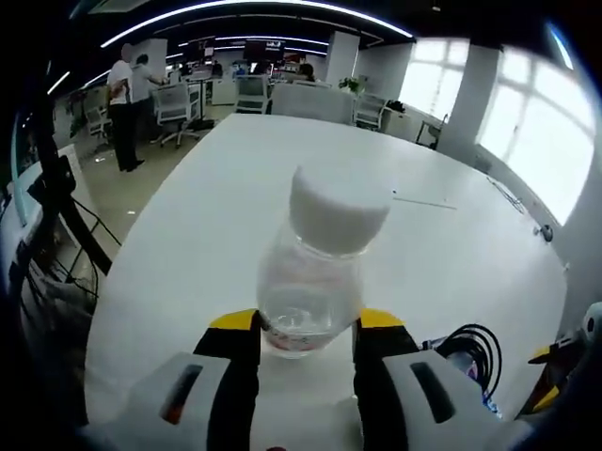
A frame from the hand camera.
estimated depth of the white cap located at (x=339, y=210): 0.05 metres.
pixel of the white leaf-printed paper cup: Not in this picture.
